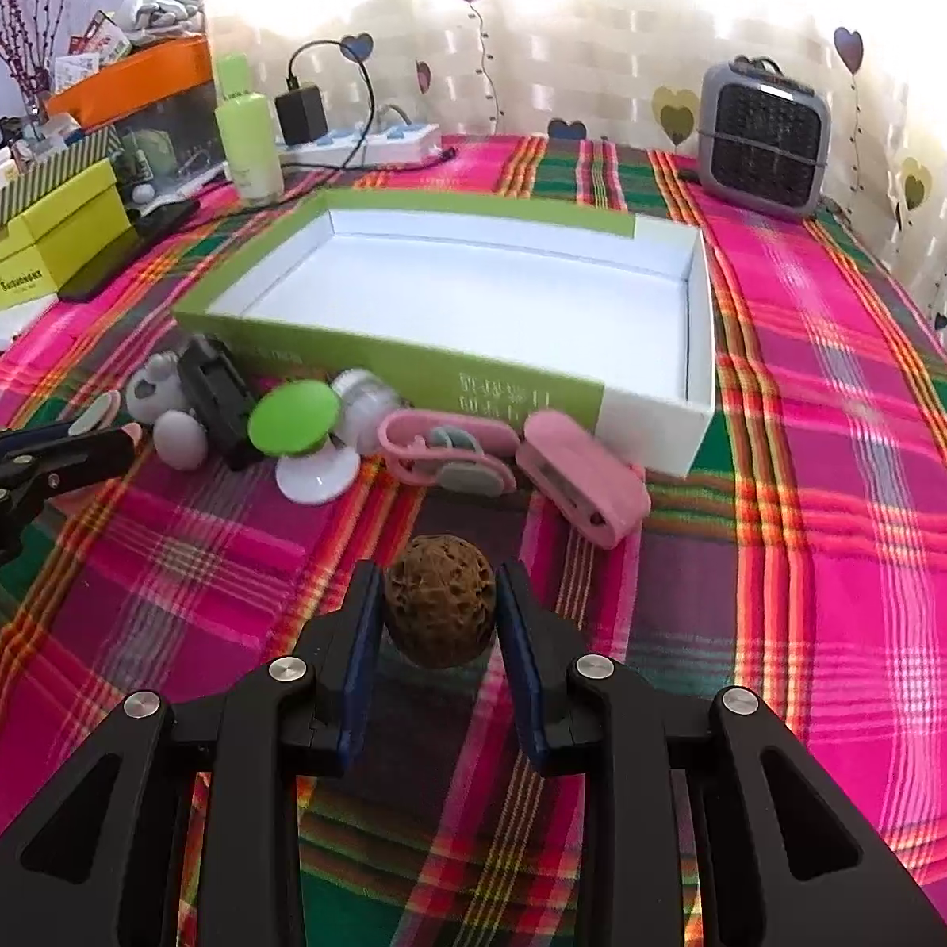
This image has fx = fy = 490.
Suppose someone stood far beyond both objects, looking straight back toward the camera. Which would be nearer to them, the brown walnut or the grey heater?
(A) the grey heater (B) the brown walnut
A
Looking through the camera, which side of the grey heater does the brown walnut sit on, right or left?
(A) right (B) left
B
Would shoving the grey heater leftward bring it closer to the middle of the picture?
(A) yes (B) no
A
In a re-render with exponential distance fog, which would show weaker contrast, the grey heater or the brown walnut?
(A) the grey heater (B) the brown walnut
A
